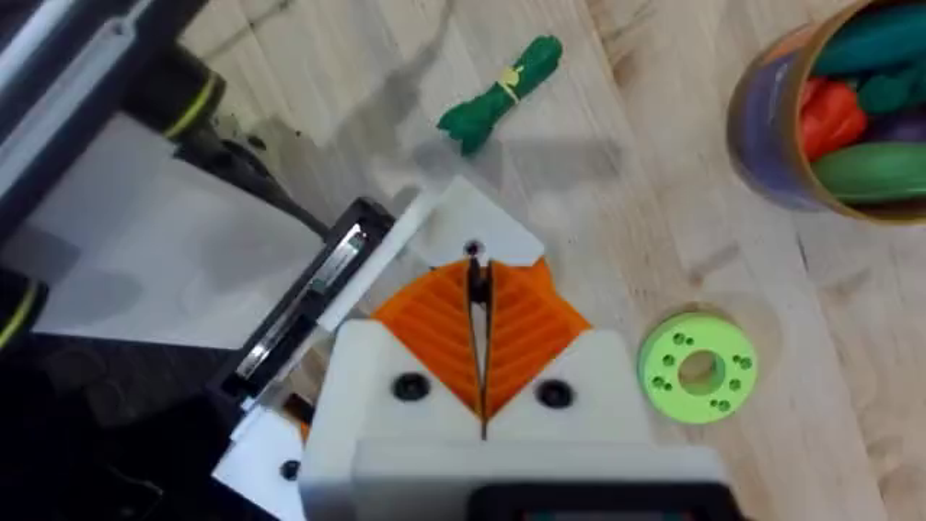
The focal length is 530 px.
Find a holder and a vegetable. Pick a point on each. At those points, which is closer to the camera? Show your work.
Holder: pixel (460, 217), depth ≈ 23.2 cm
Vegetable: pixel (499, 93), depth ≈ 37.3 cm
Compare the depths: 23.2 < 37.3
Closer: holder
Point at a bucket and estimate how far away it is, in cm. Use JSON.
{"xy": [782, 138], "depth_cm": 31.7}
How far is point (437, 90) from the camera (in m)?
0.39
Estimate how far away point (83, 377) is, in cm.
123.9
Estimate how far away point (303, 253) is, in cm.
21.1
